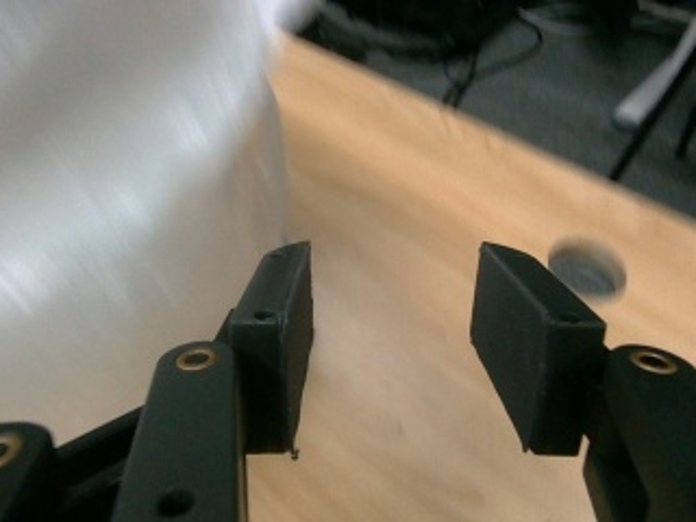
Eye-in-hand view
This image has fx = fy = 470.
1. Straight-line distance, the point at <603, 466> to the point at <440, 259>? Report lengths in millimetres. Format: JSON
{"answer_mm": 255}
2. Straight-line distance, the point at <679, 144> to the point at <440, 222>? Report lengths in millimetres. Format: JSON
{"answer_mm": 1172}
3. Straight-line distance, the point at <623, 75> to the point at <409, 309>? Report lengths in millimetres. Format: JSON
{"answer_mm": 1537}
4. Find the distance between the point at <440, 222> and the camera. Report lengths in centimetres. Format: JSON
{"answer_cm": 34.1}
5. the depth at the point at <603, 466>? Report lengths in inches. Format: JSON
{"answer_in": 2.8}
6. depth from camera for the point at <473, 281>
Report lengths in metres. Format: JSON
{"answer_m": 0.311}
